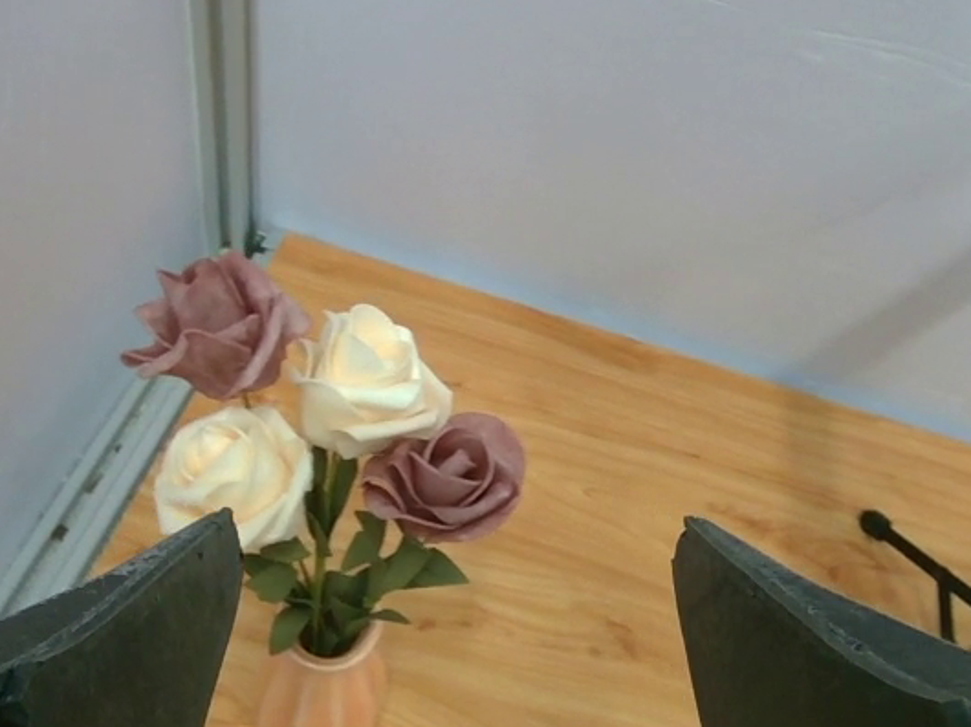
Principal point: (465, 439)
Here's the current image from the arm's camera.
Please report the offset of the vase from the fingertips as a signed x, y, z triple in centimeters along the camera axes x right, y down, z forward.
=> -5.1, 7.7, 14.5
